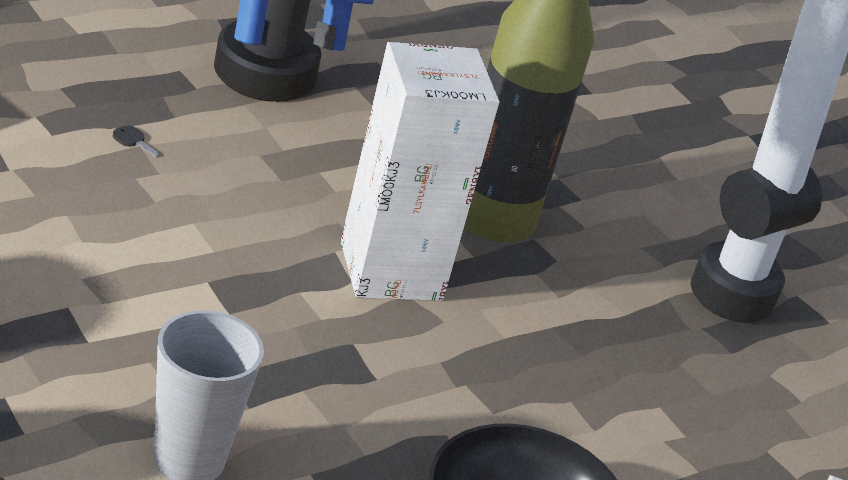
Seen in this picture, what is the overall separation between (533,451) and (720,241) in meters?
0.331

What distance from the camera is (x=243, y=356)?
48.50 inches

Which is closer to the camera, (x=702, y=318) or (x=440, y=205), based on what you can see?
(x=440, y=205)

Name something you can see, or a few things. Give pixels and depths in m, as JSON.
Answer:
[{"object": "key", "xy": [132, 138], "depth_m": 1.542}]

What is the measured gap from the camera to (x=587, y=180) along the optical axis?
1645mm

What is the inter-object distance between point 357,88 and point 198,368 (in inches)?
19.66

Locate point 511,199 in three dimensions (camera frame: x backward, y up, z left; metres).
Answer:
(-1.517, 0.033, -0.072)

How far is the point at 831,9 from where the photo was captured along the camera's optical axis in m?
1.376

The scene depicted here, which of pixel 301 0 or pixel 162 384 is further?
pixel 301 0

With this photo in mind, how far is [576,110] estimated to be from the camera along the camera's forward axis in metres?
1.737

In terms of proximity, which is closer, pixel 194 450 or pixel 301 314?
pixel 194 450

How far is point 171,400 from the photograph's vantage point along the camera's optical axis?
119.7cm

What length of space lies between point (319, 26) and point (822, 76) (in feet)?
1.364

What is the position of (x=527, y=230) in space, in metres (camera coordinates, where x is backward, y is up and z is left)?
(-1.549, 0.008, -0.087)

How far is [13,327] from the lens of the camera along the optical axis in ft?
4.368

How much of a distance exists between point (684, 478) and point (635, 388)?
0.097 meters

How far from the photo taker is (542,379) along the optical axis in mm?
1412

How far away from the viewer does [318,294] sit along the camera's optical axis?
1436mm
